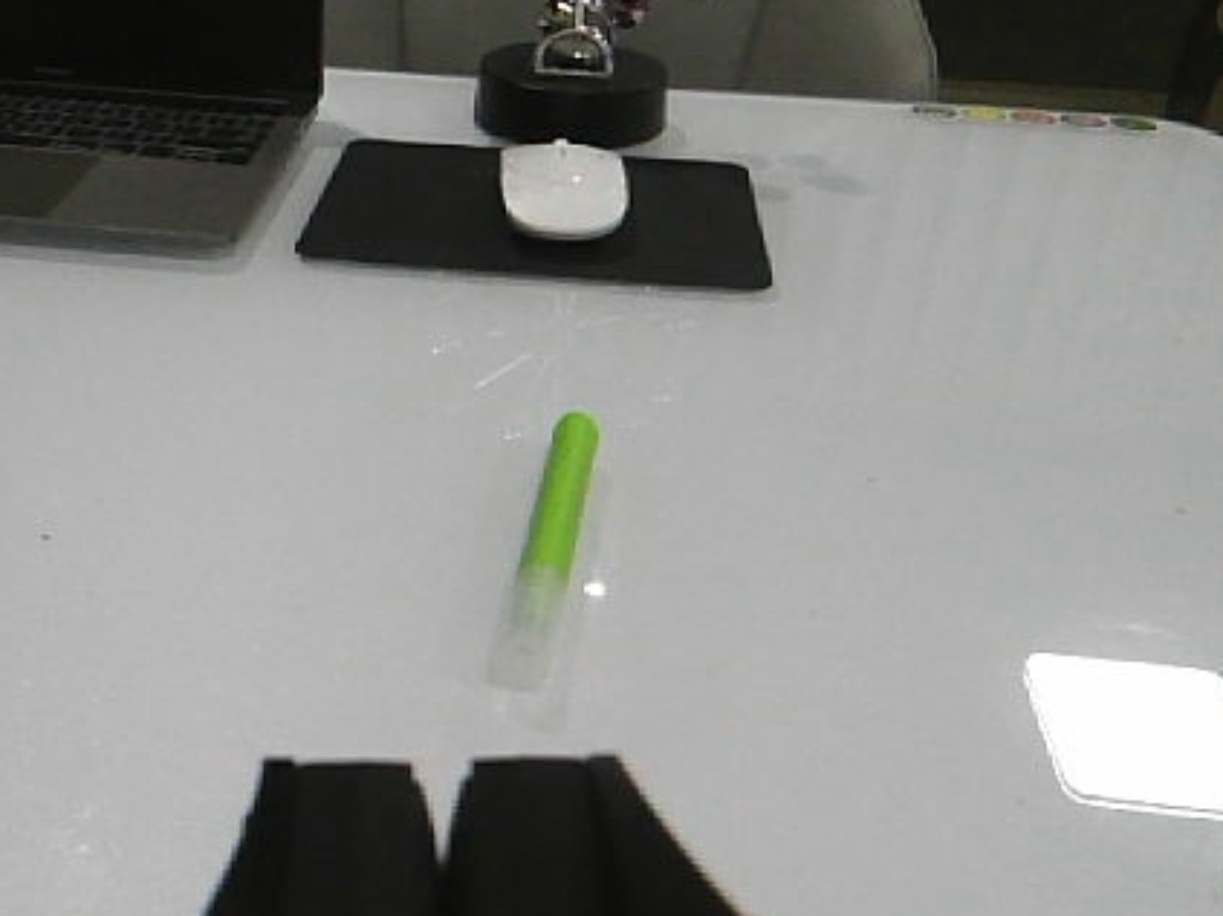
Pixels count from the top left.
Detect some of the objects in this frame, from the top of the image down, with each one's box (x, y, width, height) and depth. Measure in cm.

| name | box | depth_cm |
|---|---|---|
| black mouse pad | [298, 139, 474, 153] | 67.6 |
| white computer mouse | [500, 139, 127, 101] | 64.1 |
| green marker | [492, 413, 106, 278] | 39.3 |

